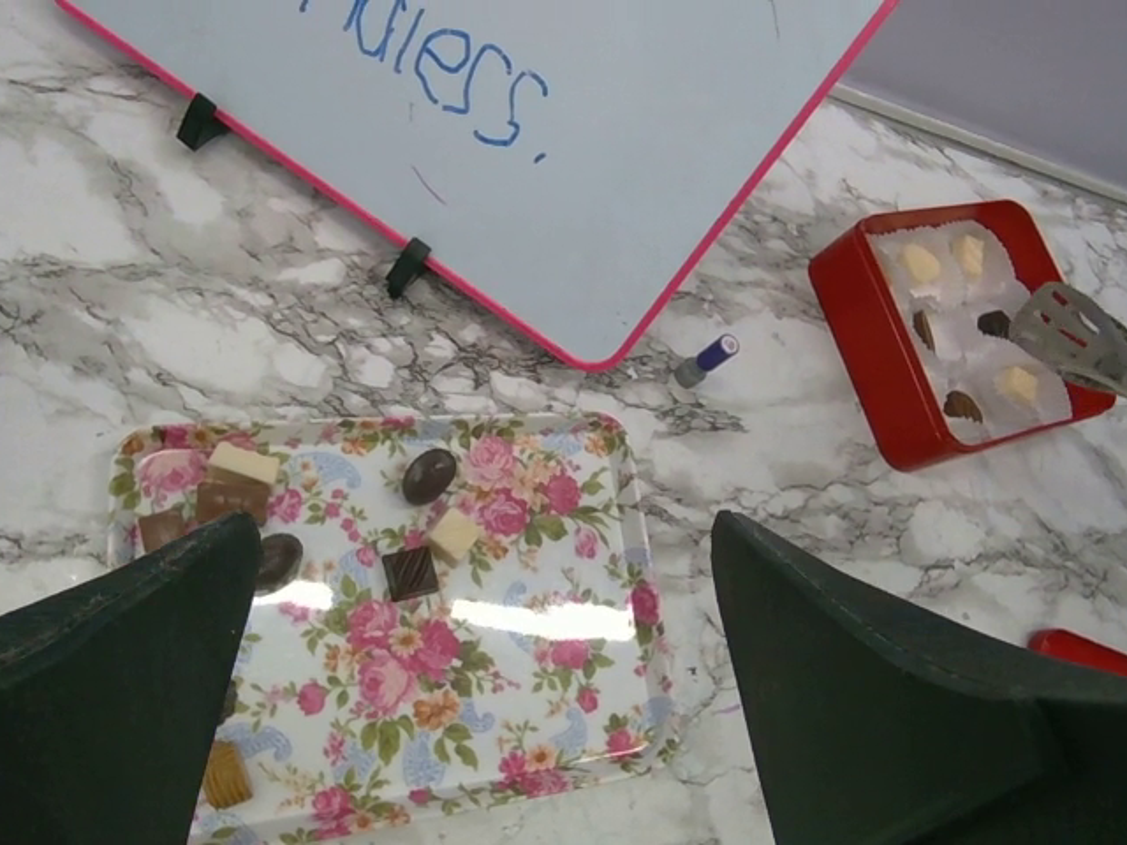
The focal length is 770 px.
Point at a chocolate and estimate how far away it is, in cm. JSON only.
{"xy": [432, 470], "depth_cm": 43.0}
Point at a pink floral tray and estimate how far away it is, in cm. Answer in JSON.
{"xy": [472, 696], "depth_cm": 41.9}
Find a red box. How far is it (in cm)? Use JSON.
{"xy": [914, 439], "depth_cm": 53.2}
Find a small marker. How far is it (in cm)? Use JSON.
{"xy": [696, 368], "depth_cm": 50.8}
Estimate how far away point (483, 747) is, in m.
0.413
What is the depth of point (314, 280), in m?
0.469
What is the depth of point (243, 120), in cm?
45.4
